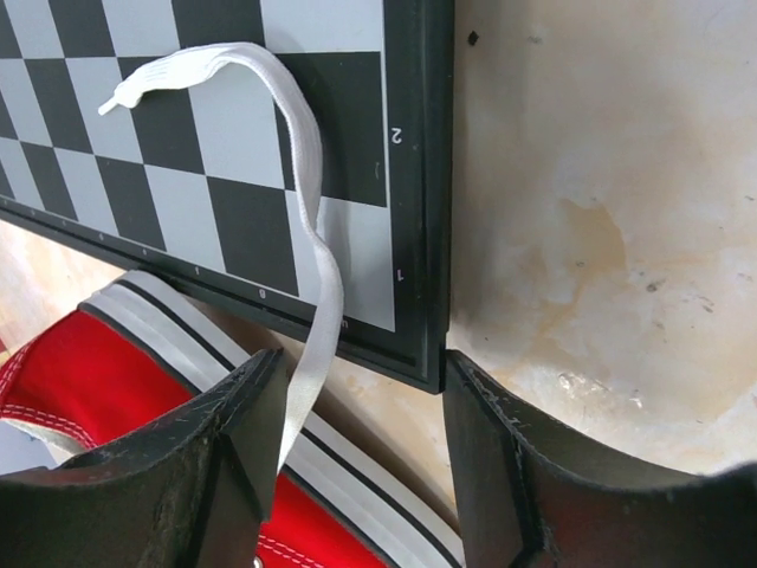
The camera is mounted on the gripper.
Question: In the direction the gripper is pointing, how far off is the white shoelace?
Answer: about 59 mm

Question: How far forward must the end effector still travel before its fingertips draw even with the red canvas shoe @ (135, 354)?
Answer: about 25 mm

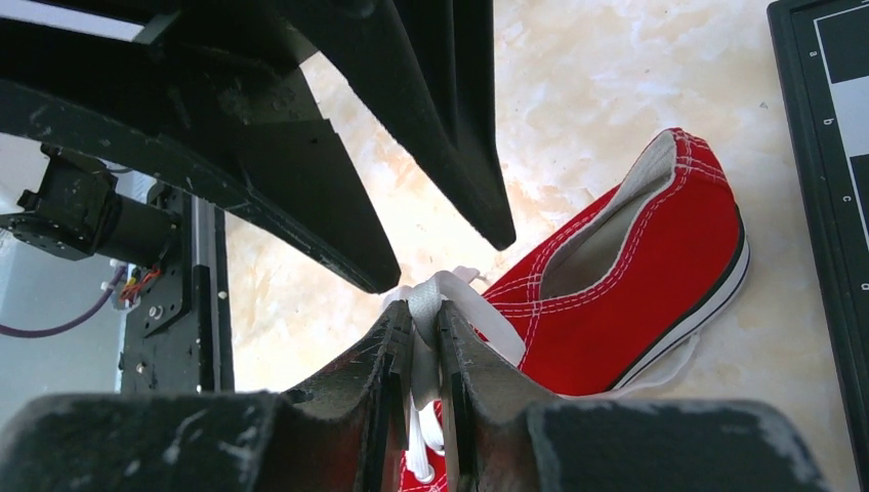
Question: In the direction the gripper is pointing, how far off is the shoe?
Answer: about 20 mm

